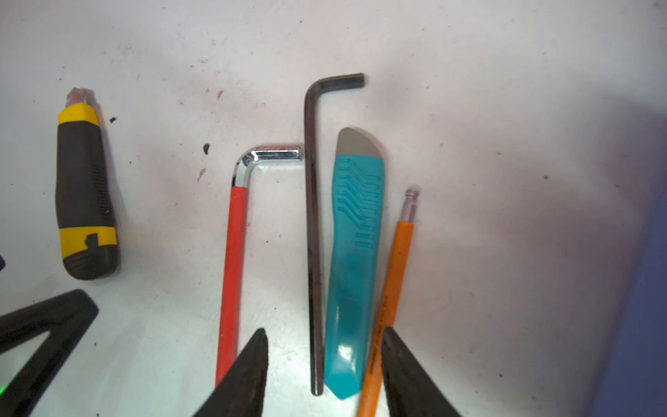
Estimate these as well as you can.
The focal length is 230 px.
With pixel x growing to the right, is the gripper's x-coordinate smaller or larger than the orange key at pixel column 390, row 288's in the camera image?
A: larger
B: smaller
B: smaller
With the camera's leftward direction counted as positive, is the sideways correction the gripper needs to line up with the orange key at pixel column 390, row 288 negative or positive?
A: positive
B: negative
B: negative
